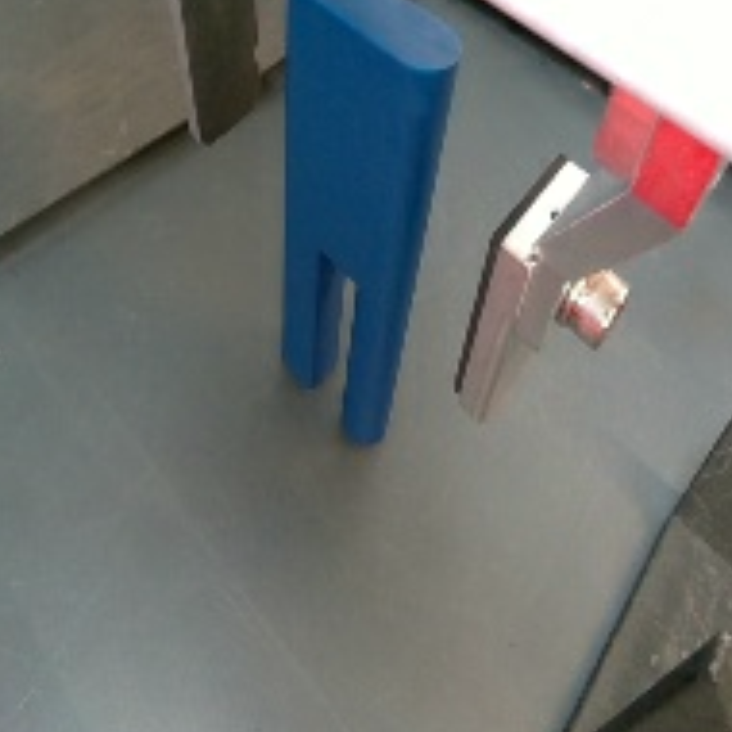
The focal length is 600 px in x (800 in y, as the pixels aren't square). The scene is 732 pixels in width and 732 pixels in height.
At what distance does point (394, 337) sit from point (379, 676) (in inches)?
2.61

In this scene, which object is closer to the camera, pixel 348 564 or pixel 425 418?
pixel 348 564

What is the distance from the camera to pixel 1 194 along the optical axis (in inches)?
7.86

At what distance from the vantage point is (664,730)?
0.104 m

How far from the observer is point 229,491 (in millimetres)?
177

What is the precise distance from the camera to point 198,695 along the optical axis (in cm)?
15.0

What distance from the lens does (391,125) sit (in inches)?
4.77

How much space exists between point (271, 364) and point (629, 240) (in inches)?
4.95

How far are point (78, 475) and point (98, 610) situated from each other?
33 millimetres

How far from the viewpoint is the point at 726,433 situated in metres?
0.180

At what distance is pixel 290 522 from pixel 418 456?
0.043 metres

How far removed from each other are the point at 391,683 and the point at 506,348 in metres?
0.075

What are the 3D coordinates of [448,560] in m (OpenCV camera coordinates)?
(0.023, 0.042, 0.176)

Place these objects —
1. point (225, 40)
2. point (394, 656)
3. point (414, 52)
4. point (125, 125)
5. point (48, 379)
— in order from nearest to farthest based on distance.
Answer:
point (414, 52) → point (225, 40) → point (394, 656) → point (48, 379) → point (125, 125)

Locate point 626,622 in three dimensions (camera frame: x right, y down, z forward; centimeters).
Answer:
(6.9, 5.1, 16.8)

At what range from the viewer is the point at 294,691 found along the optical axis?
0.503 ft

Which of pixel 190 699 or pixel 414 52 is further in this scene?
pixel 190 699

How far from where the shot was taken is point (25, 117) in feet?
0.667

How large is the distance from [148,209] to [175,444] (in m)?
0.083

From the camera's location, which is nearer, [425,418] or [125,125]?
[425,418]

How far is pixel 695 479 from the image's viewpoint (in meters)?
0.183

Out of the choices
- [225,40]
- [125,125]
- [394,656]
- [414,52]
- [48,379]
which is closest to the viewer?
[414,52]

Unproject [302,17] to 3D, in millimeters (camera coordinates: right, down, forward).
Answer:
(-13, -55, 124)
